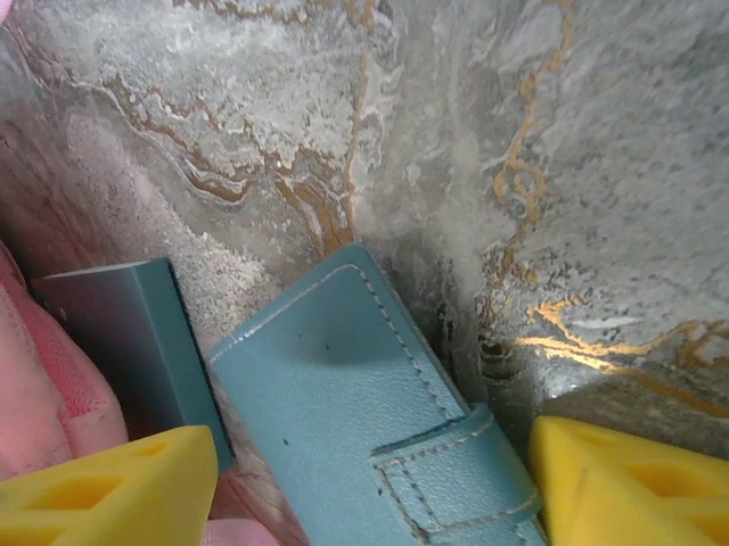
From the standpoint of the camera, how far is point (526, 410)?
93 mm

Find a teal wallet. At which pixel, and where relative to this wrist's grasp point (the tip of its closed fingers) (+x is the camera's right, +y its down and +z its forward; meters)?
(365, 398), offset (-0.001, -0.011, -0.006)

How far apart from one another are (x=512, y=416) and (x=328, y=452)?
4.0 centimetres

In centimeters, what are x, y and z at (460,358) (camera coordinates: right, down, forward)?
(2.1, 1.9, 10.0)

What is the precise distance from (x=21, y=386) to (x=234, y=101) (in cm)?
10.5

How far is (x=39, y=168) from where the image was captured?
23.1 cm

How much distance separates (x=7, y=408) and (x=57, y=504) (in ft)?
0.260

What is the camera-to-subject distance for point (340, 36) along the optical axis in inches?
3.73

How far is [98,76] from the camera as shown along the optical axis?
16.4 cm

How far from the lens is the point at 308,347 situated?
0.092m

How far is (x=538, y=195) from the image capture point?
0.260 feet

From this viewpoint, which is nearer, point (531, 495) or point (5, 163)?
point (531, 495)

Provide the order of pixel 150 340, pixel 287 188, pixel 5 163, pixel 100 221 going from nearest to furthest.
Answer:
1. pixel 287 188
2. pixel 150 340
3. pixel 100 221
4. pixel 5 163

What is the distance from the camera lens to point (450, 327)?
0.099 m

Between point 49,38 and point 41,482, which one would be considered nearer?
point 41,482

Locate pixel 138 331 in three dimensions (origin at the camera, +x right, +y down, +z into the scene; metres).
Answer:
(-0.090, 0.023, 0.174)

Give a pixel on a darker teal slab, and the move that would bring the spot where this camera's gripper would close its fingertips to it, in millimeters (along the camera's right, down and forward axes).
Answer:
[120,330], offset (-104, -12, 91)

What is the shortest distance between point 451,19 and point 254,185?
7.0cm

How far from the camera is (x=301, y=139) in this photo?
4.35 inches
